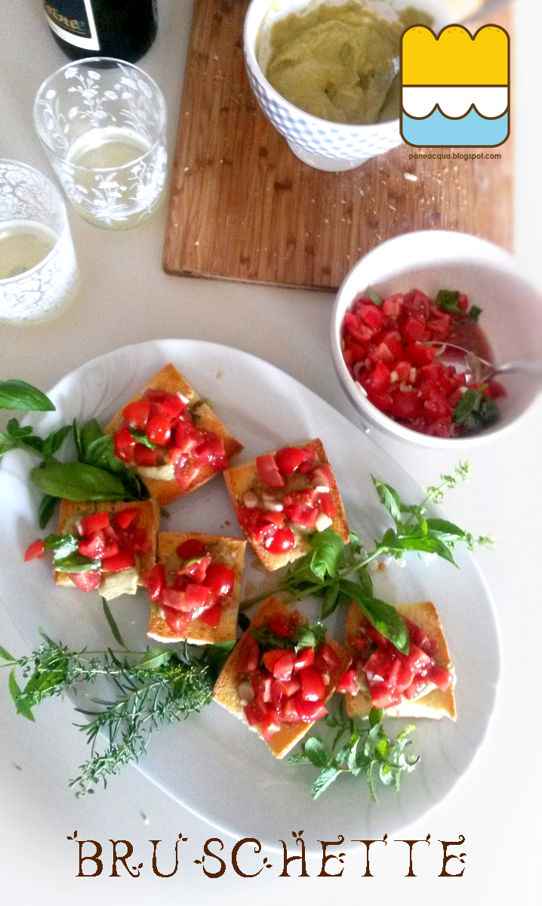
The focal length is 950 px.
Q1. Is the toasted bread slice seen at x=231, y=675's width under 5 centimetres?
A1. no

Q2. Do you think the bruschetta seen at x=280, y=676 or the clear glass tumbler seen at x=104, y=139 is closer to the camera?
A2. the bruschetta

Q3. How long is the green herb sprig seen at x=352, y=562, measured along its longest visible side?
A3. 16.0 centimetres

Q4. Exceeds 6 centimetres in width: the clear glass tumbler seen at x=104, y=139?
A4. yes

Q5. How long do you think the clear glass tumbler seen at x=104, y=139 is?
A5. 11.4 centimetres

Q6. Measure the width of the bruschetta seen at x=280, y=676 from the image.
A6. 6.8 centimetres

